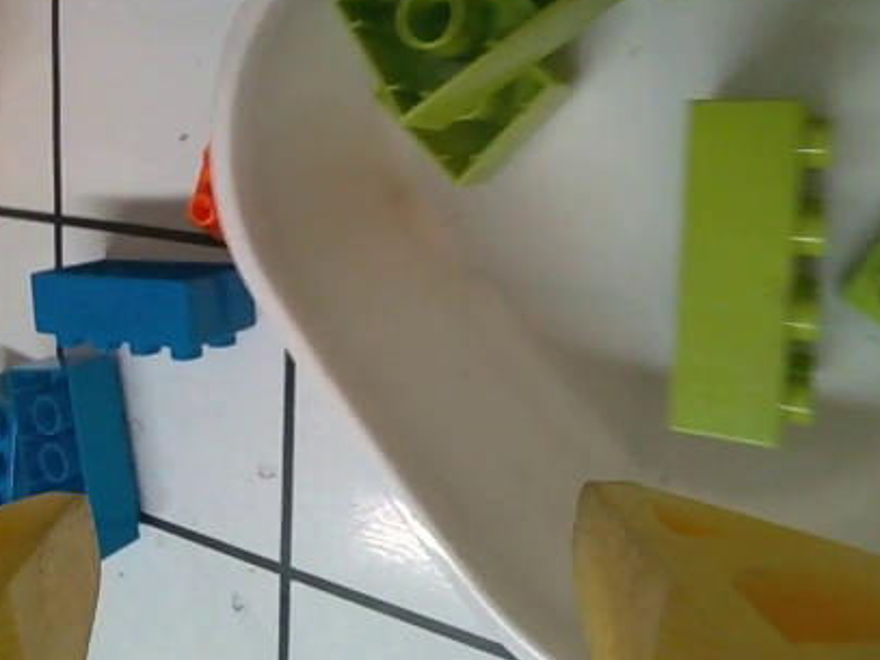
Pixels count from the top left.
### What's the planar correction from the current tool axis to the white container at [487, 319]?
4.2 cm to the right, then 4.9 cm down

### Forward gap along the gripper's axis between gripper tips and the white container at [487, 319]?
11.7 cm

